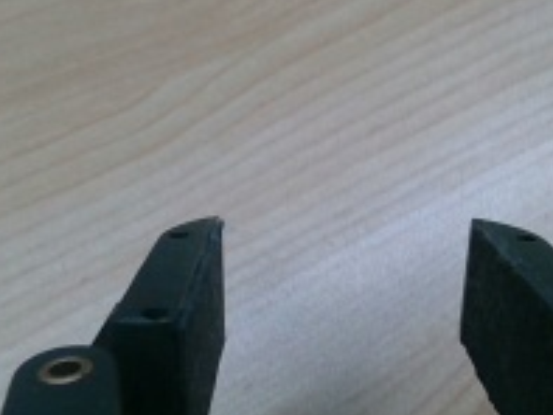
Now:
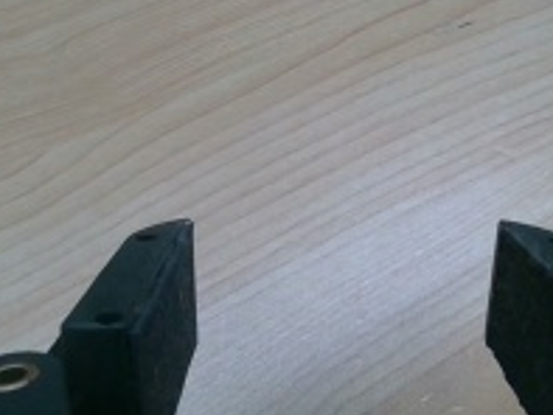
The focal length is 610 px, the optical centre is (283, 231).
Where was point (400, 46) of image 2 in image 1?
out of view
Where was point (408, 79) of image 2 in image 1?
[548, 7]
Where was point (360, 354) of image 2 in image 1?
hidden
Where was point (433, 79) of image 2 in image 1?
out of view
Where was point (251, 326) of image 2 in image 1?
[389, 270]
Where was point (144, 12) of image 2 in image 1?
out of view
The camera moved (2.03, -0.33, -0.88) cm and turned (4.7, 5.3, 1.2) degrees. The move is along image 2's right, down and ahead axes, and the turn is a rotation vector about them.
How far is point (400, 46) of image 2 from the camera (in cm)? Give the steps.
Same point in image 1: out of view, so can't triangulate
Estimated depth ~ 21.7 cm
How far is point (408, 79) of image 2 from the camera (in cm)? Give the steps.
Same point in image 1: (548, 7)
Lens distortion: small
Without the rotation = (548, 7) rotated by (-4.7, -5.3, -1.2) degrees = (474, 64)
Disparity in x = 474 - 408 = 66 px
Pixels from centre = 474 - 283 = 191 px
Depth = (focal length * move right - pixels from centre * move ahead) / disparity = (610 * 2.03 - 191 * (-0.88)) / 66 = (1238.3 - (-168.08)) / 66 = 1406.38 / 66 = 21.3 cm
